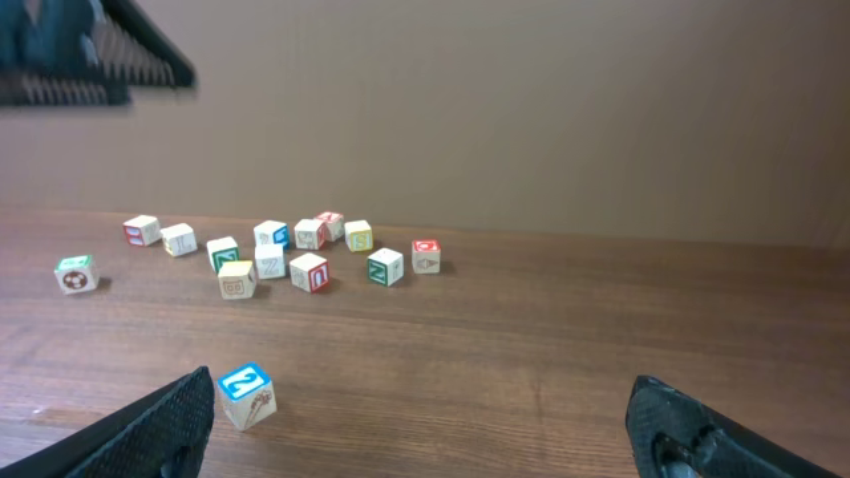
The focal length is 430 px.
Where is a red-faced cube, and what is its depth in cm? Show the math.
Position in the image: (426, 246)
Edges: (426, 239), (426, 272)
Apparent size = 272 - 239 = 33 px
Physical size ≈ 4.0 cm
Depth = focal length × physical size / apparent size = 430 × 4.0 / 33 = 52.1 cm
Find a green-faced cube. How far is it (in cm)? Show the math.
Position in the image: (77, 276)
Edges: (73, 258), (80, 292)
Apparent size = √((80 - 73)² + (292 - 258)²) = 35 px
Physical size ≈ 3.7 cm
Depth = focal length × physical size / apparent size = 430 × 3.7 / 35 = 45.5 cm
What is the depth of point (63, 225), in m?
0.62
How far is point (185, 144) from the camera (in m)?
0.62
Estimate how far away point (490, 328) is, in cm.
42.2
